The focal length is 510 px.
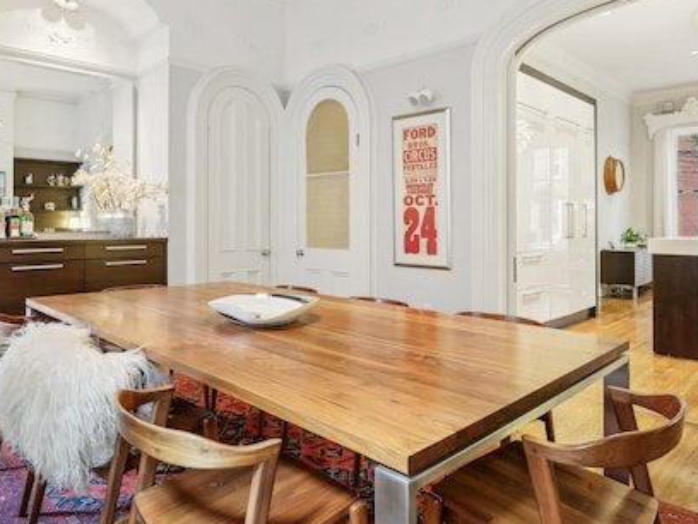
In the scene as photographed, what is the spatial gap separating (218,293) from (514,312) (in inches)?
91.1

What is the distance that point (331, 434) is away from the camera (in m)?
1.03

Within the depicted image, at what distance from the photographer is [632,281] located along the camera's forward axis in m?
7.18

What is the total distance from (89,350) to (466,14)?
11.0 ft

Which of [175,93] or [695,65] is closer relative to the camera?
[175,93]

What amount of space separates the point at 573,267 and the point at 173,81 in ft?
15.0

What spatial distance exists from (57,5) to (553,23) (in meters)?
3.79

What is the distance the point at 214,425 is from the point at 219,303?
438 mm

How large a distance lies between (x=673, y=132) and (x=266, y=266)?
6671 mm

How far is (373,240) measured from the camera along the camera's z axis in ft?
14.3

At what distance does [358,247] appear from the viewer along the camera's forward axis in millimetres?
4434

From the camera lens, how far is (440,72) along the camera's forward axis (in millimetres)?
3790

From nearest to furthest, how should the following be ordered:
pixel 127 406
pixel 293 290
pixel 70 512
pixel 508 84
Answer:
pixel 127 406 → pixel 70 512 → pixel 293 290 → pixel 508 84

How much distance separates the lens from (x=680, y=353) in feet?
14.3

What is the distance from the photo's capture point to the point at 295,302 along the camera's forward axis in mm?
2066

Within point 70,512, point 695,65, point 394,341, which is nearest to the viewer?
point 394,341

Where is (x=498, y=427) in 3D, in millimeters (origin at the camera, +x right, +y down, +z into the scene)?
(313, 343, 1112)

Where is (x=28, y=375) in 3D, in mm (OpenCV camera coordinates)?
(-900, 315, 1432)

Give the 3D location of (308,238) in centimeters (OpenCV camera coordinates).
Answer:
(-38, -23, 482)

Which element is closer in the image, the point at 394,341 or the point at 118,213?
the point at 394,341

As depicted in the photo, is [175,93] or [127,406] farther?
[175,93]

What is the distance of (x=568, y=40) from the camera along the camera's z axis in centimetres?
544

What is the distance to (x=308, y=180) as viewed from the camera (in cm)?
477
